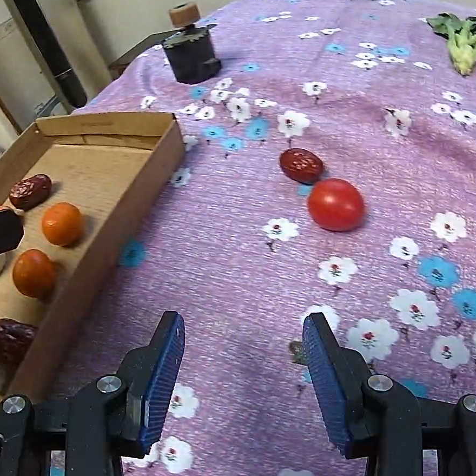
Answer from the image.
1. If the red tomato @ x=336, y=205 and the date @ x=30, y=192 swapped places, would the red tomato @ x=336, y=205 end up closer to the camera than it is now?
No.
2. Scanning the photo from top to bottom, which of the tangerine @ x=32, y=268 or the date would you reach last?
The tangerine.
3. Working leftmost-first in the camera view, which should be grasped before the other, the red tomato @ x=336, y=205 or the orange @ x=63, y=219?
The orange.
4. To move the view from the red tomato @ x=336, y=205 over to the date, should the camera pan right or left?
Left.
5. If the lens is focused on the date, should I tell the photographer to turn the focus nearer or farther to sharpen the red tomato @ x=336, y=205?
Nearer.
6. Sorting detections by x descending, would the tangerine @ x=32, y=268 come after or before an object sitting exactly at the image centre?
After.
